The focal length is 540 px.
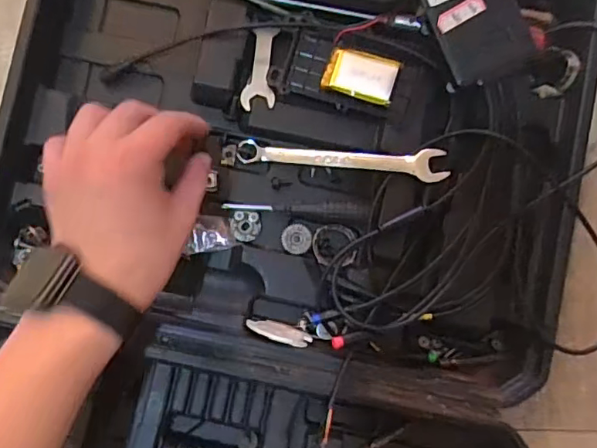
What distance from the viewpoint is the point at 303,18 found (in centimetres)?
40.7

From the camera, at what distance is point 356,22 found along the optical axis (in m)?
0.400

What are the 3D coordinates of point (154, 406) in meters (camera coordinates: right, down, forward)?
(-0.103, 0.131, 0.379)

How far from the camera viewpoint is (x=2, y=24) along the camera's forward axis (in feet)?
1.367

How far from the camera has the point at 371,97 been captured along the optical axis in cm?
39.8

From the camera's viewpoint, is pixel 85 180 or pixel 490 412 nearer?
pixel 85 180

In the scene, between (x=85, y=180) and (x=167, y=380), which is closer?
(x=85, y=180)

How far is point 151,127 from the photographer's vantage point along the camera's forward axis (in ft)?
0.982

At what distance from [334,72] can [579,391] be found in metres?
0.314

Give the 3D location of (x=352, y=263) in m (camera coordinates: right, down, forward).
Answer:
(0.041, 0.030, 0.419)

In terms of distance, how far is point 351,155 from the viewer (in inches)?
16.15

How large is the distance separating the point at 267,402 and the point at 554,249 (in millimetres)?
233

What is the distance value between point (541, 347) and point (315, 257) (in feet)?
0.560

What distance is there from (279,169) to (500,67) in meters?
0.170

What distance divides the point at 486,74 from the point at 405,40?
6.4 cm

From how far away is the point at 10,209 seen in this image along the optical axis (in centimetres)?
38.0

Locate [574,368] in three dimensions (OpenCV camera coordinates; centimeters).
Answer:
(21.6, 11.4, 44.9)

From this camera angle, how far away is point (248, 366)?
1.232 feet

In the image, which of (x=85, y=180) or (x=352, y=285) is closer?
(x=85, y=180)

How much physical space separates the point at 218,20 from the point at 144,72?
0.071 metres

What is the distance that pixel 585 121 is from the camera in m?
0.407
